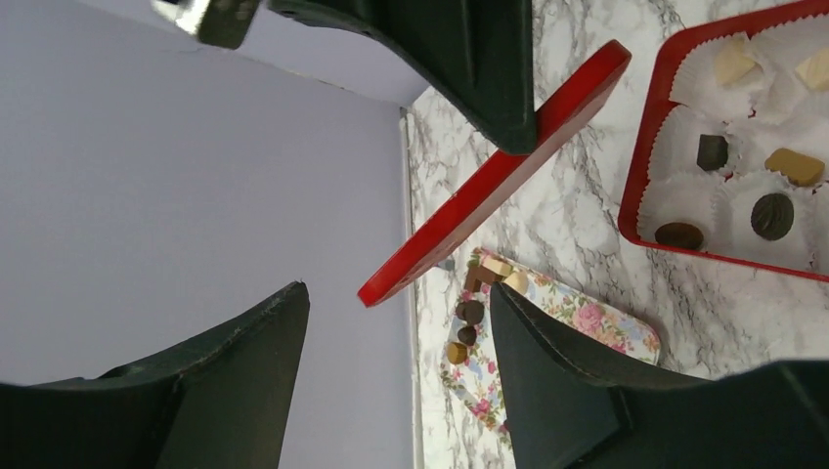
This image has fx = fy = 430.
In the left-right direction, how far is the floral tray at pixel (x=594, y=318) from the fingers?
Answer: 19.5 centimeters to the right
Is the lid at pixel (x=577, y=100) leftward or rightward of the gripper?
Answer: Right
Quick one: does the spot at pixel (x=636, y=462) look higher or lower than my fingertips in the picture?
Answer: Lower
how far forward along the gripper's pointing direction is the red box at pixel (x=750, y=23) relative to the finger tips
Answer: Approximately 25.3 centimeters
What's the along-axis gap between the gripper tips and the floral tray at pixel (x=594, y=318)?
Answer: Approximately 14.1 centimeters
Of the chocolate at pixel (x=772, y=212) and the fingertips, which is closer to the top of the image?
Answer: The chocolate at pixel (x=772, y=212)
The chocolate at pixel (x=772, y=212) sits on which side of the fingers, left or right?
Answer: Right
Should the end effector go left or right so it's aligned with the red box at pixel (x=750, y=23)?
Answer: Right
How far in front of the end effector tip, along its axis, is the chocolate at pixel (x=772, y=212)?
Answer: Approximately 13.6 centimeters
